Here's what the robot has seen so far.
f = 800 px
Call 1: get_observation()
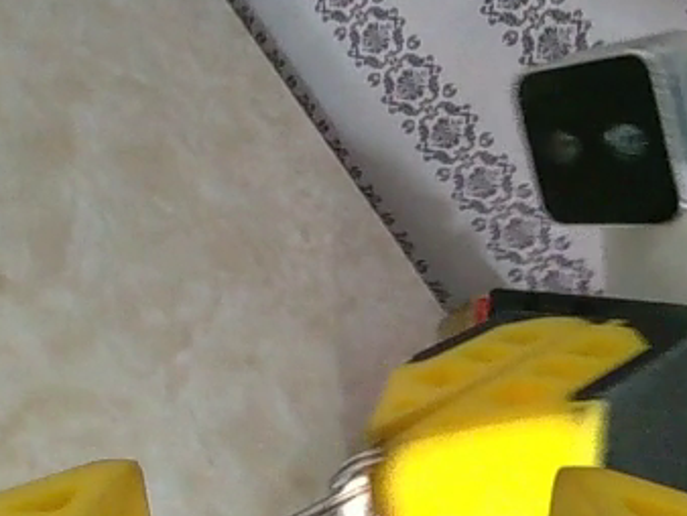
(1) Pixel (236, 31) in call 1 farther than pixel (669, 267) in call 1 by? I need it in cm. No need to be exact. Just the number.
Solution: 55
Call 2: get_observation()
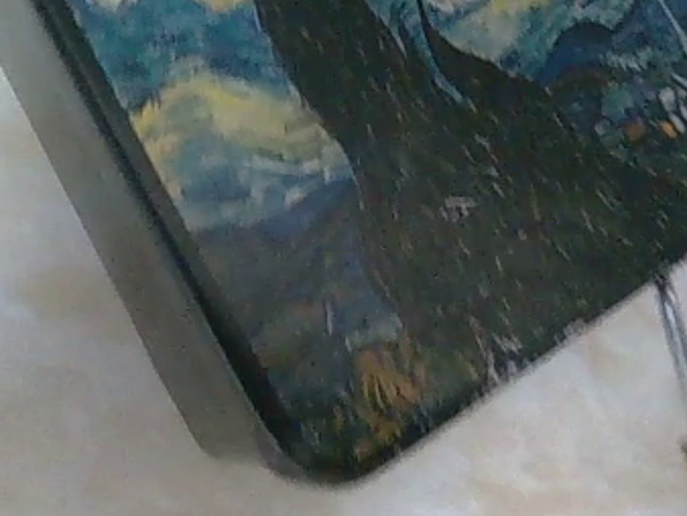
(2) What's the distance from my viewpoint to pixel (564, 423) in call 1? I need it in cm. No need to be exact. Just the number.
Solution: 14
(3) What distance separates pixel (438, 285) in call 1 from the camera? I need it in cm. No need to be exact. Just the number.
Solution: 81
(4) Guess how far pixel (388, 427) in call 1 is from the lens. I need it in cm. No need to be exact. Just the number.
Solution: 15
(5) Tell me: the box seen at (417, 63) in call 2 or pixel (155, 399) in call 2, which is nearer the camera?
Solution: box seen at (417, 63) in call 2
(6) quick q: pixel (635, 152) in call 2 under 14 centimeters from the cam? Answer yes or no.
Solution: No.
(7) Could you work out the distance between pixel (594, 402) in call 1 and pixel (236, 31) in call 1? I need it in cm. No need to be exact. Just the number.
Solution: 68
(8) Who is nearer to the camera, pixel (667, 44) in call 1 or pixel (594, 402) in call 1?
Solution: pixel (594, 402) in call 1
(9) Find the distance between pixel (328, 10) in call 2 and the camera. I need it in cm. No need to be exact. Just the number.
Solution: 16
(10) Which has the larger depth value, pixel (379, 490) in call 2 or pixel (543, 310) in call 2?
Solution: pixel (379, 490) in call 2
